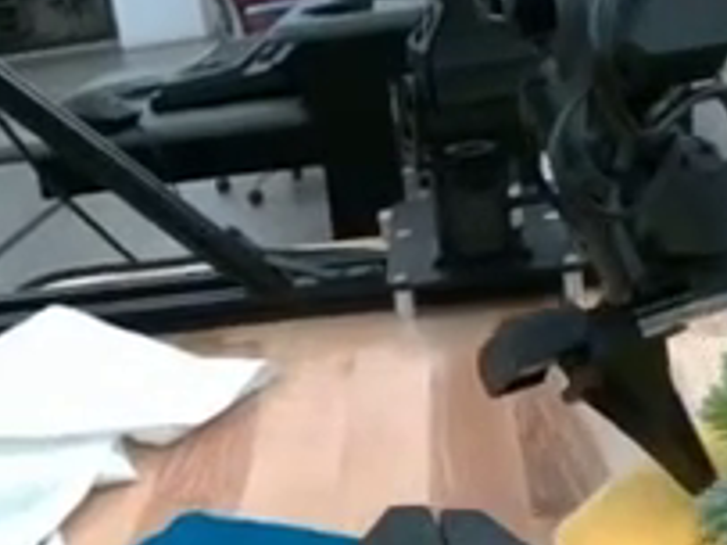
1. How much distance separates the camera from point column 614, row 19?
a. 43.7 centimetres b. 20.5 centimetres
a
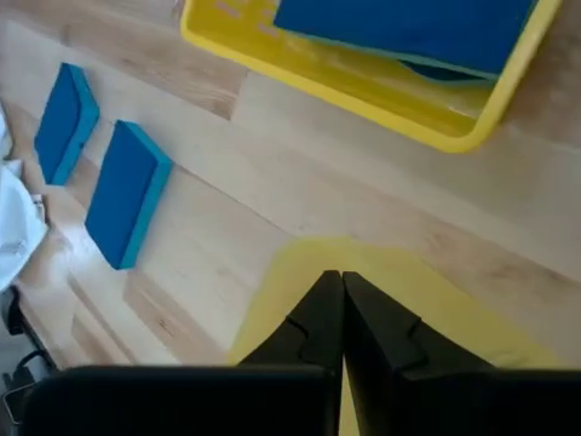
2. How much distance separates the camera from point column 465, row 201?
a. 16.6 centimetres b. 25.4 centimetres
a
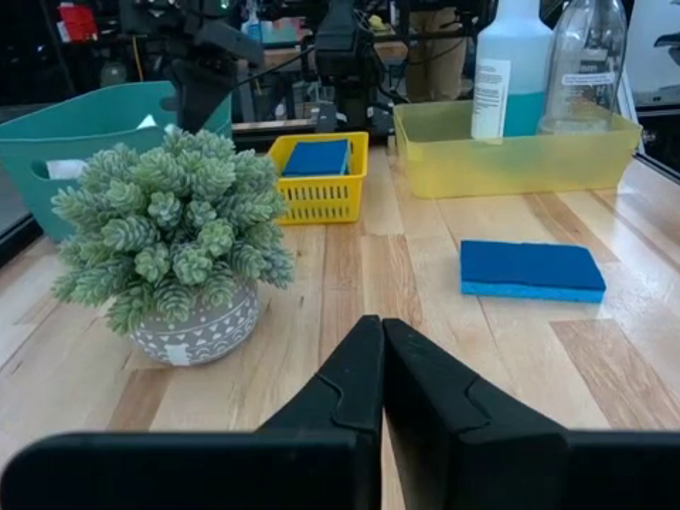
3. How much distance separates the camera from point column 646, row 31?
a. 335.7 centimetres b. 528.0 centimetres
a
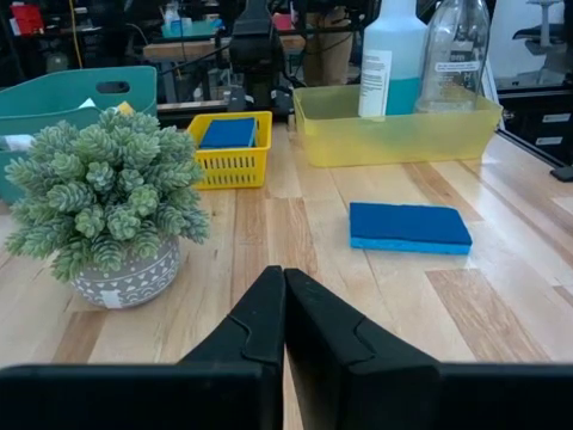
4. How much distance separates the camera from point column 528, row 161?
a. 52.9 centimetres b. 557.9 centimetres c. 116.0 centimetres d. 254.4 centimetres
a
